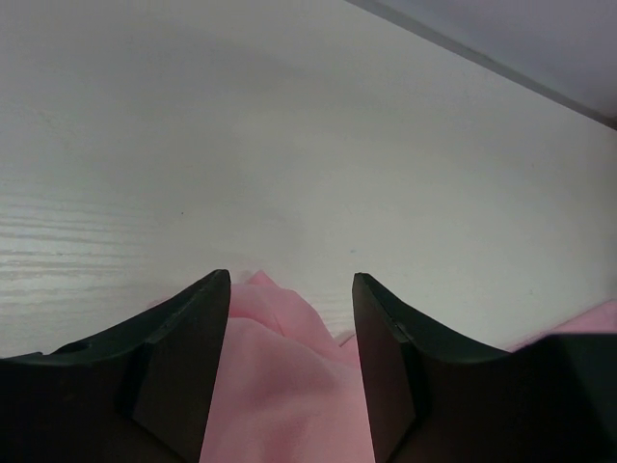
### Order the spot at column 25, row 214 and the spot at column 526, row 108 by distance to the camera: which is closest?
spot at column 25, row 214

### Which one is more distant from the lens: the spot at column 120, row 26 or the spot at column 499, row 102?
spot at column 499, row 102

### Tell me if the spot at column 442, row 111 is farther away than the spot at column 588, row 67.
no

